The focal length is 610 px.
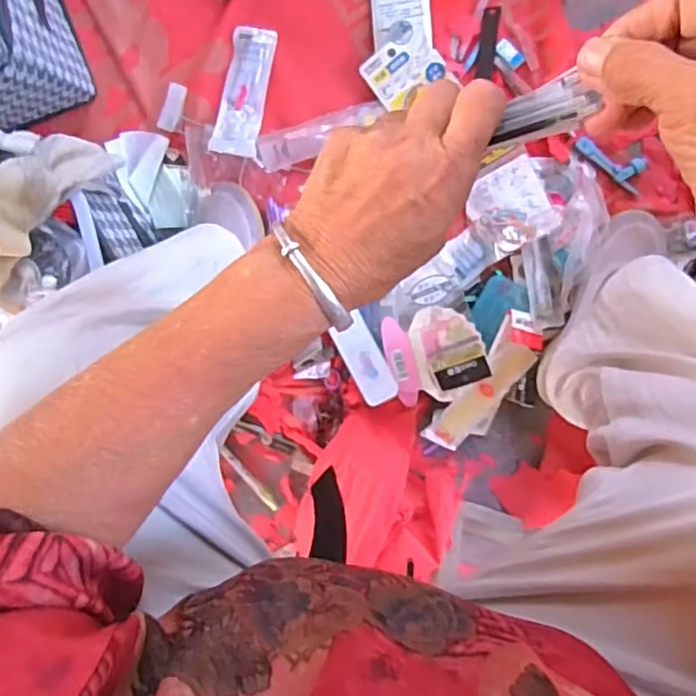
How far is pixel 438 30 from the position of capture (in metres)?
0.69

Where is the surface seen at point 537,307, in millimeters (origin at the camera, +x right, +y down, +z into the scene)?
(217, -48, 711)

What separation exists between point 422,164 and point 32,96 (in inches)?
23.18

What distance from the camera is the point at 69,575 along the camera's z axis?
0.810 feet

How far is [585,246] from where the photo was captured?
0.64 metres

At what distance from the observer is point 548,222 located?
0.66m

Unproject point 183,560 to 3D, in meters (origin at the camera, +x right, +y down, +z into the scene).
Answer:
(-0.099, 0.126, 0.367)

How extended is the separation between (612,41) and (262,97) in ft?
1.82

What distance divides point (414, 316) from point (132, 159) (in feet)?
1.27

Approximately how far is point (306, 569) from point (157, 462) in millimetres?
88

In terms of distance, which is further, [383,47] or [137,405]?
[383,47]

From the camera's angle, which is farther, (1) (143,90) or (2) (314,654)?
(1) (143,90)

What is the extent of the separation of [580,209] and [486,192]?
0.10 m

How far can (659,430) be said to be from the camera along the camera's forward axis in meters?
0.41

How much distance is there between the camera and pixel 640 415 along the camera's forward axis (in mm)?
444

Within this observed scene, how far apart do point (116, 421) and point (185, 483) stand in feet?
0.41

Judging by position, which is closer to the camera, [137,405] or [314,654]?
[314,654]

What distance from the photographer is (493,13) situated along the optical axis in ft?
2.21

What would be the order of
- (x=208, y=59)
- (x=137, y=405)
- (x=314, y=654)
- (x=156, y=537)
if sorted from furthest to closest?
(x=208, y=59) → (x=156, y=537) → (x=137, y=405) → (x=314, y=654)

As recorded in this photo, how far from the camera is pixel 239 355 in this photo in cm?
27.7

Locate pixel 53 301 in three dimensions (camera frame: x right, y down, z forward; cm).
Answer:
(-19.2, -3.1, 39.1)

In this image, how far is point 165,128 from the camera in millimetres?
715

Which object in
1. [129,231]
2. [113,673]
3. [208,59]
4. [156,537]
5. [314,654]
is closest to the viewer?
[113,673]
